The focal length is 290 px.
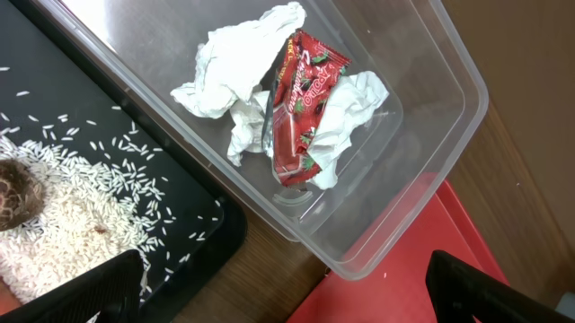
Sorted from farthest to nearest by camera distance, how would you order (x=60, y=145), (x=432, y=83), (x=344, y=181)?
(x=344, y=181) → (x=432, y=83) → (x=60, y=145)

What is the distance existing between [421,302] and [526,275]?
8.94 inches

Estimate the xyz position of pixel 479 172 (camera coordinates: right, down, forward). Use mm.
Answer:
(260, 14, 393)

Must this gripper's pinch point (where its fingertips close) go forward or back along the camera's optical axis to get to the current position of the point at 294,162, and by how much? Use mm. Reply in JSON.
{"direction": "forward", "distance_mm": 123}

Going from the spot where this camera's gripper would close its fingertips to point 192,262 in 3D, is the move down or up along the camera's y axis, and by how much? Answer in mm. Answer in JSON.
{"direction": "down", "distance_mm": 52}

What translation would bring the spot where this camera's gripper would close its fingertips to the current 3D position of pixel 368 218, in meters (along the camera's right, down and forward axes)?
(0.066, 0.011, 0.140)

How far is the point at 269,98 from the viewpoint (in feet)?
0.740

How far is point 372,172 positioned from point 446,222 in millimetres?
149

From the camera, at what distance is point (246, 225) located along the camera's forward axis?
26.8 cm

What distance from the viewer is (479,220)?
400 millimetres

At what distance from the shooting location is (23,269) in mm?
202

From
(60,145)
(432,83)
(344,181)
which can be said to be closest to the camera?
(60,145)

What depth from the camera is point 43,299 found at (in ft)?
0.207

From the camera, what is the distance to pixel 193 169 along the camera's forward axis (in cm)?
24.2

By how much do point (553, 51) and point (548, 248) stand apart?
315 millimetres

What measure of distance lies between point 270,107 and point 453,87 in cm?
15.3

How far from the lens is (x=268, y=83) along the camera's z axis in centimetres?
23.4

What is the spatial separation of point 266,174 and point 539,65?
0.450m

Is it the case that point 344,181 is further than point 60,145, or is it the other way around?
point 344,181

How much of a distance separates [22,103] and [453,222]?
0.451 metres

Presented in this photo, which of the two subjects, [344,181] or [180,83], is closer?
[180,83]

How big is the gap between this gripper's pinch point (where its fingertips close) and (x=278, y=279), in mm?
208

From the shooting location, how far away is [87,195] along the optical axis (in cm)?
21.5

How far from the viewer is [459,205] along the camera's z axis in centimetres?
36.0

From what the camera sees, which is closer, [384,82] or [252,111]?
[252,111]

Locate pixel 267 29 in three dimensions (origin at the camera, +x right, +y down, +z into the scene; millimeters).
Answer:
(-16, -103, 223)

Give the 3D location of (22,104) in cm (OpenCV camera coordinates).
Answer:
(-18.1, -4.0, 19.7)
